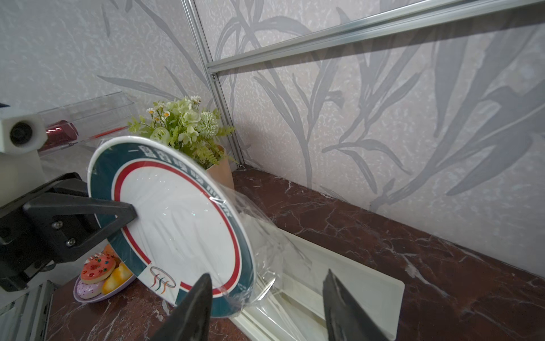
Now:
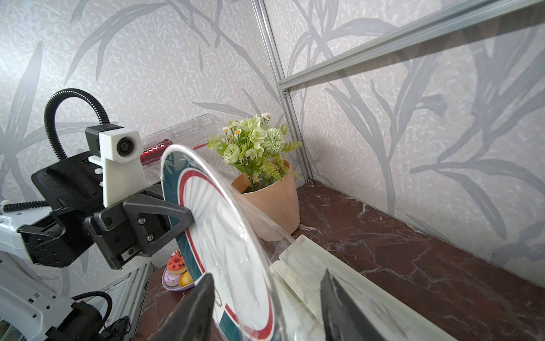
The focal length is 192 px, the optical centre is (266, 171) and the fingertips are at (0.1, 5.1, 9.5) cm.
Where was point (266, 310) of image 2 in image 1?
[232, 266]
